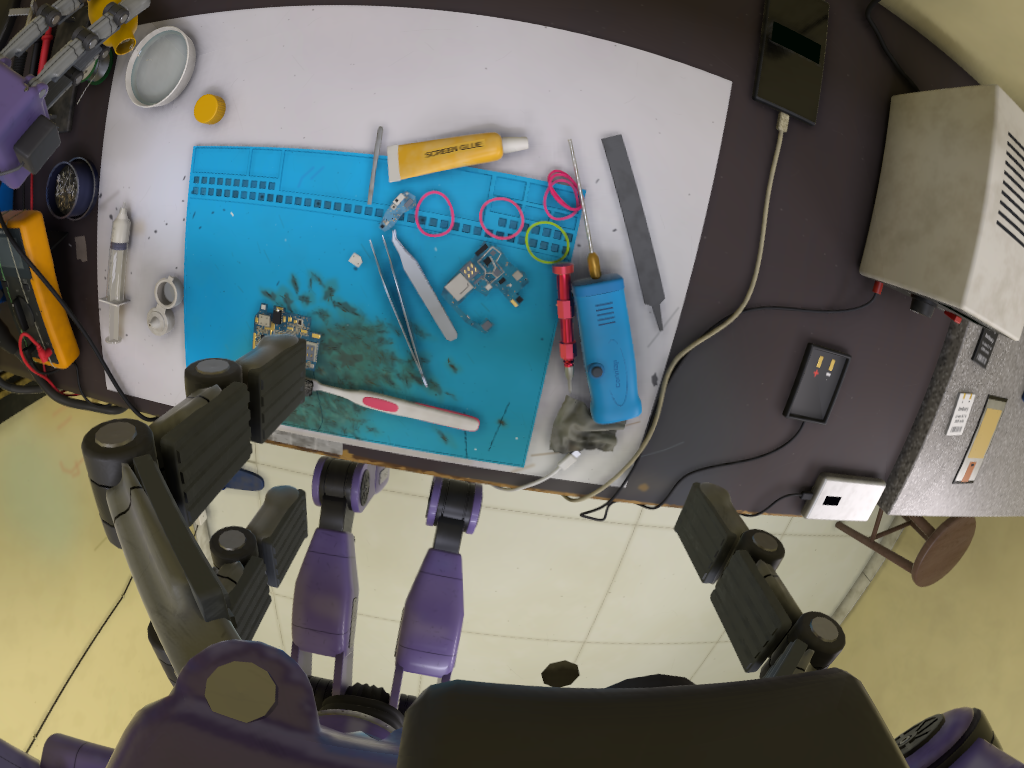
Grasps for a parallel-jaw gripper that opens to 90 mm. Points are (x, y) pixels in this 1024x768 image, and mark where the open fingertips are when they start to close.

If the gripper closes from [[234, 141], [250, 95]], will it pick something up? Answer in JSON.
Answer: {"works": false, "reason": "misses"}

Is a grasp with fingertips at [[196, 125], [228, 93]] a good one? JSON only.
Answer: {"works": true}

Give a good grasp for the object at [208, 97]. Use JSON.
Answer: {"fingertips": [[203, 134], [221, 85]]}

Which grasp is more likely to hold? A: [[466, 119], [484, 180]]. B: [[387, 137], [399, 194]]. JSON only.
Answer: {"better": "A", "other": "slips"}

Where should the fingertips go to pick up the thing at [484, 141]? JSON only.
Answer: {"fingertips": [[448, 123], [459, 181]]}

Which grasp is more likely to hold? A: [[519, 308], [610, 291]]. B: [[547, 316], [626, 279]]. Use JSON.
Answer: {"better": "B", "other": "finger_hits_object"}

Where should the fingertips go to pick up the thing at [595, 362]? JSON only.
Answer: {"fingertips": [[540, 303], [628, 271]]}

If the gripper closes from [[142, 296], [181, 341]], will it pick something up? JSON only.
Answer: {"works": true}

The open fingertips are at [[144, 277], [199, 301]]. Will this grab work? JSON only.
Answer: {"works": true}

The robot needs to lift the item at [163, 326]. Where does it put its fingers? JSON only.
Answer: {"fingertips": [[147, 334], [183, 271]]}

